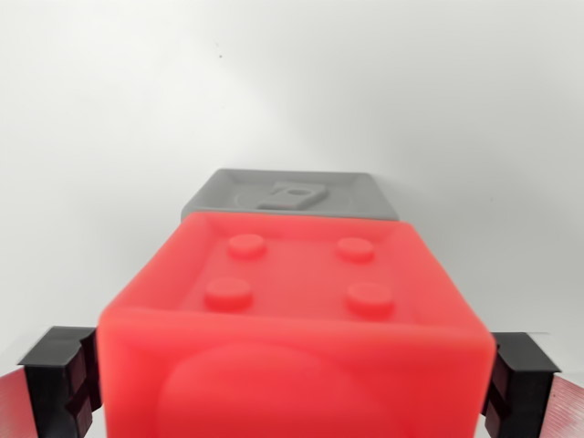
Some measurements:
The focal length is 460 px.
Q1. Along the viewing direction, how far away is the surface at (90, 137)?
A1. Roughly 0.160 m.

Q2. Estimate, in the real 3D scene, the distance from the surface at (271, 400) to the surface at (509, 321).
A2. Roughly 0.139 m.

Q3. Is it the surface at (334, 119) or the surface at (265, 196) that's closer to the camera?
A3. The surface at (265, 196).

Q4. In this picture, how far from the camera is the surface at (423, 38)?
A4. Roughly 0.149 m.

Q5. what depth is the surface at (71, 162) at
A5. Roughly 0.162 m.

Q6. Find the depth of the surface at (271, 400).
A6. Roughly 0.067 m.

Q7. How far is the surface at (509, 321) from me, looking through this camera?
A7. Roughly 0.178 m.

